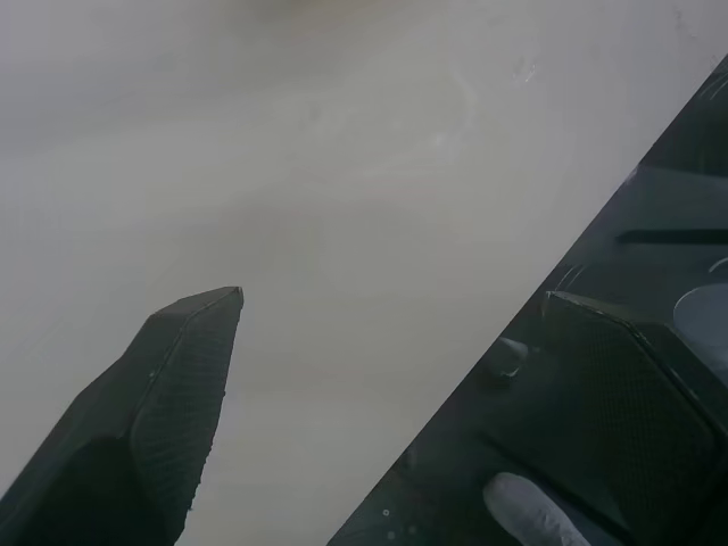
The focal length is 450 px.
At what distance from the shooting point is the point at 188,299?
0.094 m

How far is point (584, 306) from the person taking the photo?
87 mm

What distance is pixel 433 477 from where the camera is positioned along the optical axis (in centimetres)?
90.6

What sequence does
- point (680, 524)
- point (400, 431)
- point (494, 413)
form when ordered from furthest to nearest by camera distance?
point (494, 413) > point (400, 431) > point (680, 524)

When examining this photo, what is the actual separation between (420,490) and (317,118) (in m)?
0.849

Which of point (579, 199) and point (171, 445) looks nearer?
point (171, 445)

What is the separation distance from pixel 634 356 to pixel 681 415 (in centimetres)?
1.2

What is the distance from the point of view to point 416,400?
23.5 centimetres

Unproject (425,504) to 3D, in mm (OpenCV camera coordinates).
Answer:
(121, 451, 874)

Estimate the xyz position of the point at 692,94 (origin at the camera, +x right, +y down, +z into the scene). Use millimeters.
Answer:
(200, -110, 270)

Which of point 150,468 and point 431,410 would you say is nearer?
point 150,468

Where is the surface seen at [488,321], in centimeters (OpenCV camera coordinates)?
(6.8, 2.5, 24.6)

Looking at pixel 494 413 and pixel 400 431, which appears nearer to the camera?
pixel 400 431

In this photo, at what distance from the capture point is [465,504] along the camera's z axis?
35.46 inches

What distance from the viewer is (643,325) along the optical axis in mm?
76

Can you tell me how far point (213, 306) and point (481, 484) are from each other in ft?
3.138

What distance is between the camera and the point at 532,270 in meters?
0.251

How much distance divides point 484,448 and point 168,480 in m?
0.929

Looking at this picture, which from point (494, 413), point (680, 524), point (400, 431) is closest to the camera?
point (680, 524)

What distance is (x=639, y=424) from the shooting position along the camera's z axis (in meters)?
0.069

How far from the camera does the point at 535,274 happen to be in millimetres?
251

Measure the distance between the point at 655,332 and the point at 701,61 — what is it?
29.1cm

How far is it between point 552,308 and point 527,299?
6.16 inches
